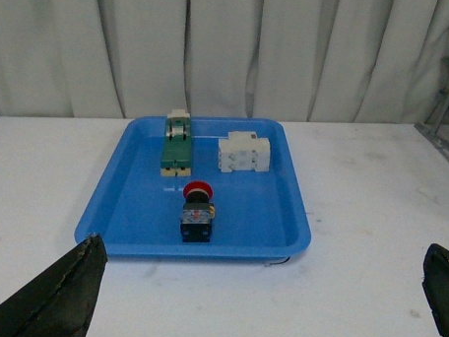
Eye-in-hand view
Along the gripper's pointing direction, would the blue tray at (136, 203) lie beyond a 50 cm advance? True or false? false
Is the blue tray sitting left or right of the fingertips? left
